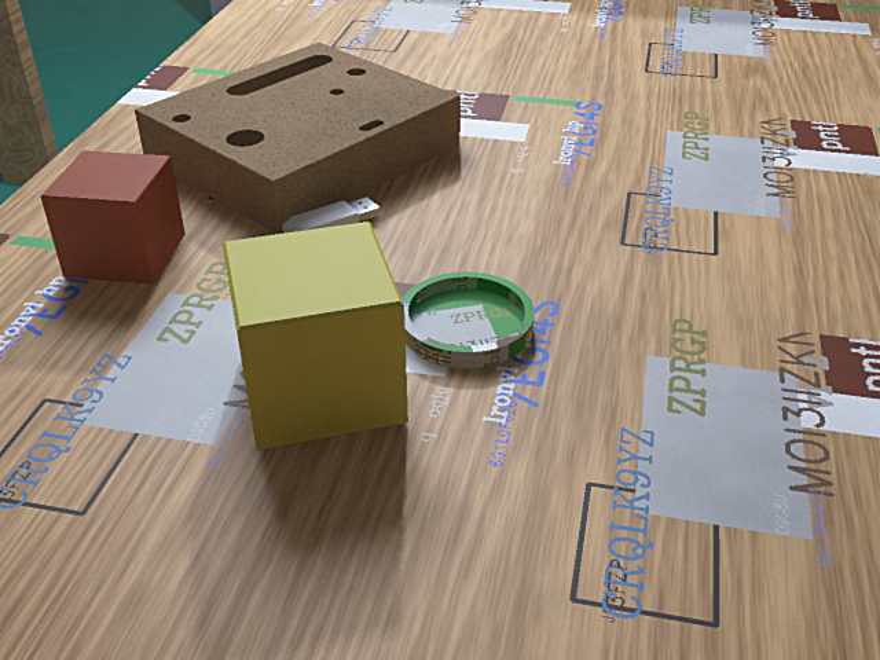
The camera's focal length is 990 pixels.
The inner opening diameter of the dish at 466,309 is 4.7 cm.
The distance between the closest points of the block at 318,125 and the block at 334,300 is 8.6 cm.
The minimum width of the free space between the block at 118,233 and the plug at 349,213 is 4.6 cm.
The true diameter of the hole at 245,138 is 1.9 cm.
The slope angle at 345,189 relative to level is 90°.
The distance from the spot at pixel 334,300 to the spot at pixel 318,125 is 18.7 cm.
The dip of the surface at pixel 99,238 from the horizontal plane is 90°.
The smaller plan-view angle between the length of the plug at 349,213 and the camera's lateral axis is 33°.
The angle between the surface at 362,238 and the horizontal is 0°.
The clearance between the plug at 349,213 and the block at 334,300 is 7.5 cm.
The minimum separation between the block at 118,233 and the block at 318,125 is 2.9 cm.
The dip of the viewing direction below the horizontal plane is 37°.
